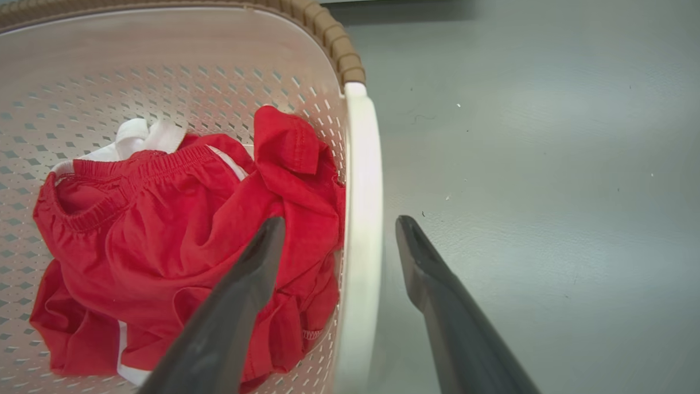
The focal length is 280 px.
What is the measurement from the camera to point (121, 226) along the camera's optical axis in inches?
7.96

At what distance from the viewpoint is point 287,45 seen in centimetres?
14.6

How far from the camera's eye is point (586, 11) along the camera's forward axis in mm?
293

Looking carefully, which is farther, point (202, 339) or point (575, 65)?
point (575, 65)

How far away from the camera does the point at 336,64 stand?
117 mm

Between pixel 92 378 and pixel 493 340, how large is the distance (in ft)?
0.877

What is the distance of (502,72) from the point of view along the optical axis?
0.930 feet

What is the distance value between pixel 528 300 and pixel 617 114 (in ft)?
0.641

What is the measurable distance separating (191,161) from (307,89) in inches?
3.94

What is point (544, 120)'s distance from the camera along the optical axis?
0.874ft

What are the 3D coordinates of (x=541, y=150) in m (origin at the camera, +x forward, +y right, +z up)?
(0.259, 0.175, 0.042)

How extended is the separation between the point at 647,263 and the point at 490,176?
0.484ft

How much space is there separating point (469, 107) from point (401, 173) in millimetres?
94

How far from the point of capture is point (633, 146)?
0.829ft

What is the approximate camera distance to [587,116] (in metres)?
0.264

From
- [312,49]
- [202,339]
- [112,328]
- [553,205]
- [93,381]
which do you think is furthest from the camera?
[553,205]

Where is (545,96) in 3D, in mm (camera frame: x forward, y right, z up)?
(272, 185, 95)

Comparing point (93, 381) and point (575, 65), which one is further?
point (575, 65)

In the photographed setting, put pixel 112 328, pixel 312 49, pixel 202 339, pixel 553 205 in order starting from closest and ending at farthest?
pixel 202 339
pixel 312 49
pixel 112 328
pixel 553 205

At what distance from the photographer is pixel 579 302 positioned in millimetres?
223

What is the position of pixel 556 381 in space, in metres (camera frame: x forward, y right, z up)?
(0.210, 0.166, -0.147)

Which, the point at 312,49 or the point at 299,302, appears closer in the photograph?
the point at 312,49

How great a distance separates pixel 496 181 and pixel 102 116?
0.336 meters
